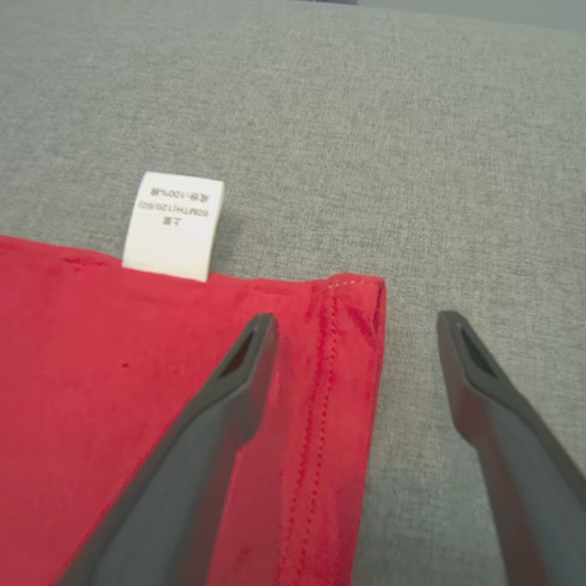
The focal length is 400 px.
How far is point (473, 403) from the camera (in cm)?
8.1
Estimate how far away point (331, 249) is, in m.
0.139
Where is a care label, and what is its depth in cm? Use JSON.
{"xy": [172, 225], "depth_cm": 12.5}
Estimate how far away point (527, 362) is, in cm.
12.3
